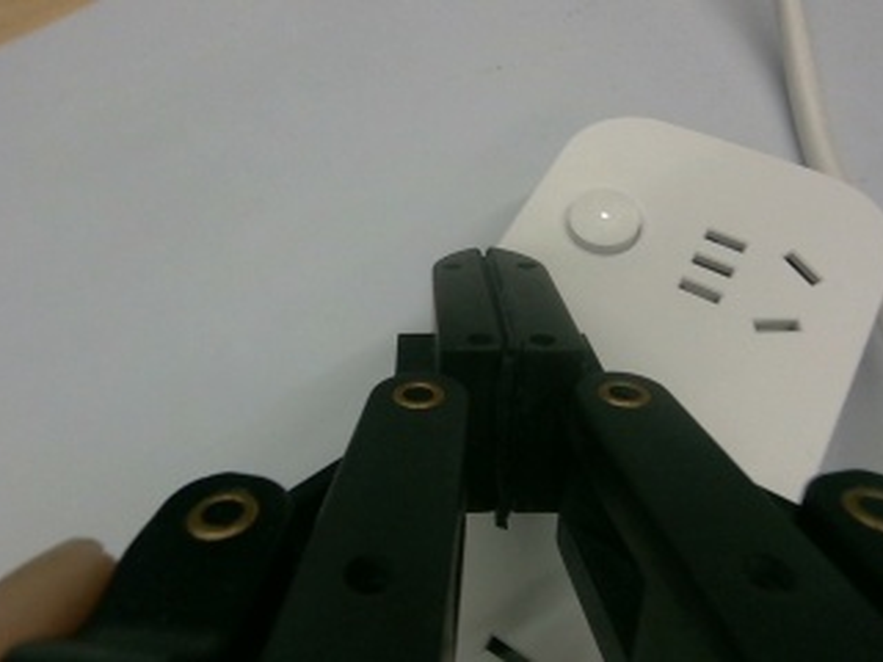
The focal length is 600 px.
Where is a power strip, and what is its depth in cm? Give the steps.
Position in the image: (740, 296)
Edge pixels: (559, 159), (853, 369)
Size in pixels = sqrt((853 - 559)^2 + (369 - 159)^2) = 361 px
Physical size: about 7.0 cm
Depth = focal length * physical size / size in pixels = 600 * 7.0 / 361 = 11.6 cm
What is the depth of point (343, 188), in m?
0.18
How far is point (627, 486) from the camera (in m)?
0.06
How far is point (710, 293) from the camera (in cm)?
11.4
